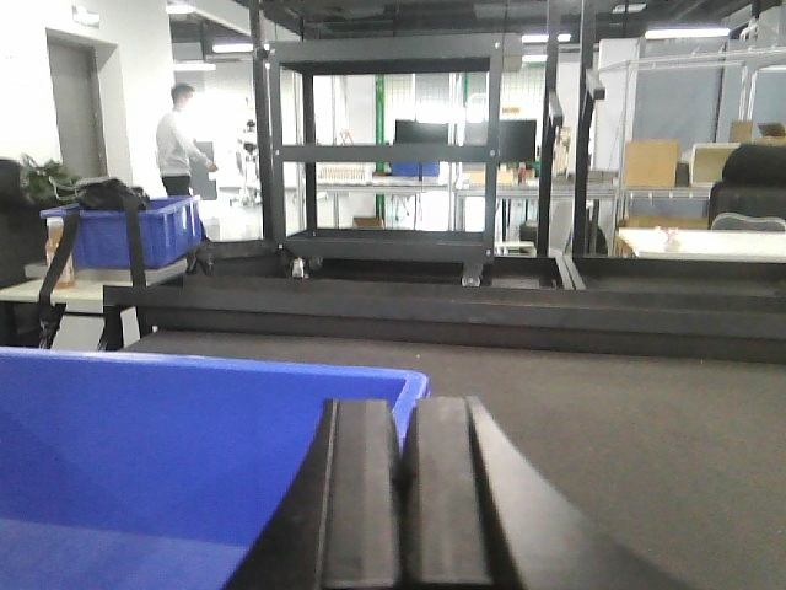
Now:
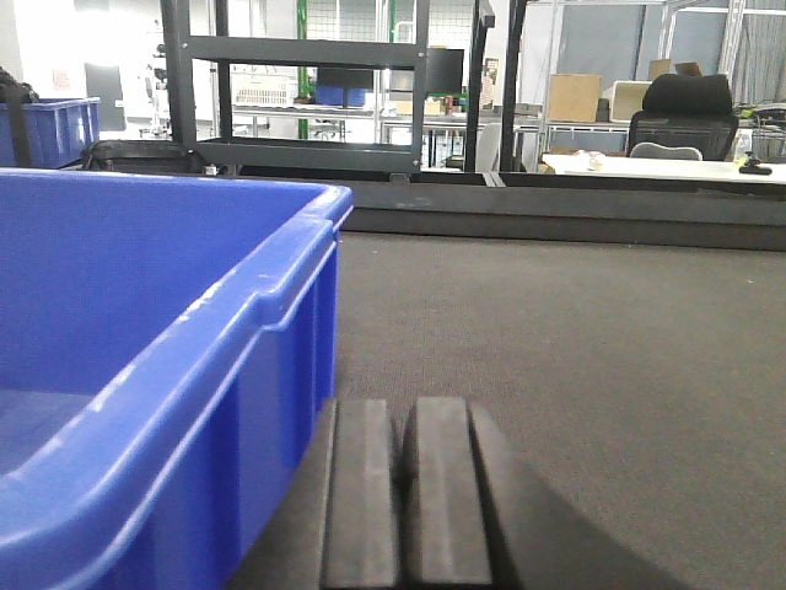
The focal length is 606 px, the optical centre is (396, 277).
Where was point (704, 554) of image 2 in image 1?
out of view
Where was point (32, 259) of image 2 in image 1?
[169, 432]
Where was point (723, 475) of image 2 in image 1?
out of view
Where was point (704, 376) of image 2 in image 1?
[766, 536]
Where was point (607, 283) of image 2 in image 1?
[676, 412]
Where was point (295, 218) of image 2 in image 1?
hidden
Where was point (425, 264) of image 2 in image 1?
[496, 386]
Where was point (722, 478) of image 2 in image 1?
out of view
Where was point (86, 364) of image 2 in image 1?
[206, 516]
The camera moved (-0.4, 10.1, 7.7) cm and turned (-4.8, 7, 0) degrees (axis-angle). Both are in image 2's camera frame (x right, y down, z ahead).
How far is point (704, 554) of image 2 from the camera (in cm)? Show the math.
In image 1: out of view, so can't triangulate
Depth by eye ≈ 33.2 cm
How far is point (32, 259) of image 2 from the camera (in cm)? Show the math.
In image 1: (169, 432)
Lens distortion: small
Without the rotation = (169, 432) rotated by (4.8, -7, 0) degrees = (85, 386)
Parallax in y = 386 - 259 = 127 px
Pixels from centre = 386 - 277 = 109 px
Depth = (focal length × move down - pixels from centre × move ahead) / parallax = (606 × 10.1 - 109 × 7.7) / 127 = (6120.6 - 839.3) / 127 = 5281.3 / 127 = 41.6 cm
